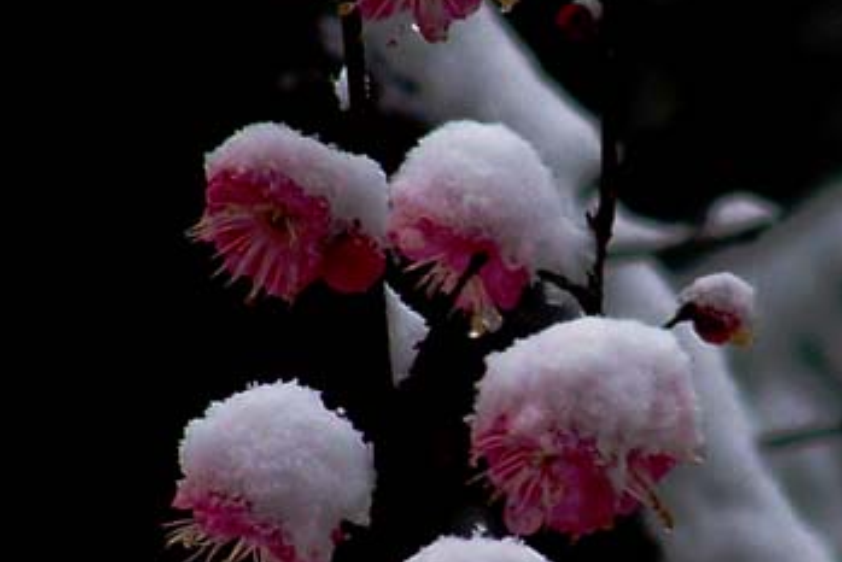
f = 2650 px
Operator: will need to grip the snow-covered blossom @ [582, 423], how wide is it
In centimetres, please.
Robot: 2.6
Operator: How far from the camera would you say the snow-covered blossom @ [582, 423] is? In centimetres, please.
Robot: 29.0
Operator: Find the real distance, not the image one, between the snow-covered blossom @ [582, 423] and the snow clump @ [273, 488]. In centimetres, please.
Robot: 3.5
